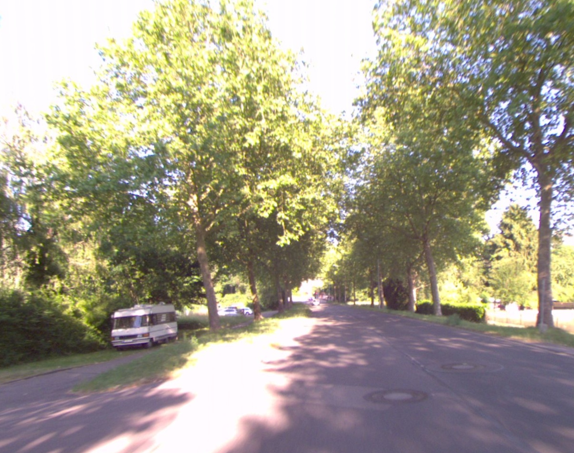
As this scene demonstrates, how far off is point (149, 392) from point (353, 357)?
212 inches

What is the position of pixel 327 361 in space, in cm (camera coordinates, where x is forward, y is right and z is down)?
(1113, 112, 362)

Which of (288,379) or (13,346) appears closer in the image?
(288,379)

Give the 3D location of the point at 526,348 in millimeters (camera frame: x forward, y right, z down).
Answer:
(11336, 6958, 3460)

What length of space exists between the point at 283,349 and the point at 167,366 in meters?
4.37

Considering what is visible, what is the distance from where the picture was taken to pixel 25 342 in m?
22.5

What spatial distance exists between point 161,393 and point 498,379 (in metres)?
6.72

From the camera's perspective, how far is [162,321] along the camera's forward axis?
1116 inches

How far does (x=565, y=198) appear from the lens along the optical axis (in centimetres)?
1796

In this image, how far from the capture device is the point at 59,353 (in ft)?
81.4

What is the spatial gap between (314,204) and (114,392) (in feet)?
50.4

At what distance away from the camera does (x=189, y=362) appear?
37.4 feet

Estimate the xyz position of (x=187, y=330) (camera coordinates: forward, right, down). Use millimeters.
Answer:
(41989, -9334, 10137)

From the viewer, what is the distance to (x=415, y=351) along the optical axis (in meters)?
11.7

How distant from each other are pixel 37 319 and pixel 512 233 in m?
63.1

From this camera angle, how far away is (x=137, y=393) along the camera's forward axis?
31.0 ft

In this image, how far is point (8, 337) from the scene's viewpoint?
21.3 m

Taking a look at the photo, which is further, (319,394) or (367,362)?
(367,362)

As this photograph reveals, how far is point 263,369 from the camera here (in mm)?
10684

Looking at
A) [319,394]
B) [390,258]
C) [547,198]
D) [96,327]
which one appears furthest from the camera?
[390,258]

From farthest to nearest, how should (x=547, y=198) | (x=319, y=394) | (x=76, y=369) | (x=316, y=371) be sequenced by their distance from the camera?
1. (x=76, y=369)
2. (x=547, y=198)
3. (x=316, y=371)
4. (x=319, y=394)

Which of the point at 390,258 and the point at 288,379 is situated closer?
the point at 288,379

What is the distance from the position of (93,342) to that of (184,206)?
10636 millimetres
